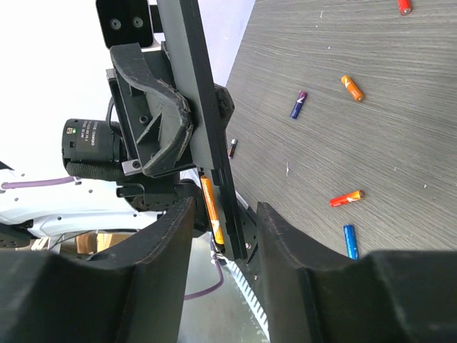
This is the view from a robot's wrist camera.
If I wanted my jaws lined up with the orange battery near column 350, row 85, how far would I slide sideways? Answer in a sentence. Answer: The lateral offset of the orange battery near column 350, row 85 from the gripper fingertips is 15.2 cm right.
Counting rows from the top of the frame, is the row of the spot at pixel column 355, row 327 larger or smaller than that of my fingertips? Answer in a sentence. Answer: The row number is larger for the spot at pixel column 355, row 327.
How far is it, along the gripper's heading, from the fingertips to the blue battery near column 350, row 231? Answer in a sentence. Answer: Only counting the approach direction, the blue battery near column 350, row 231 is forward of the fingertip plane by 6.9 cm.
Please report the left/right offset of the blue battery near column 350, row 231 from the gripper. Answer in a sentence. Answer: In the left-right direction, the blue battery near column 350, row 231 is displaced from the claw by 14.0 cm right.
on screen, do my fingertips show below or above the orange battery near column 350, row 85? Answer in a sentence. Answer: The fingertips appear below the orange battery near column 350, row 85 in the camera image.
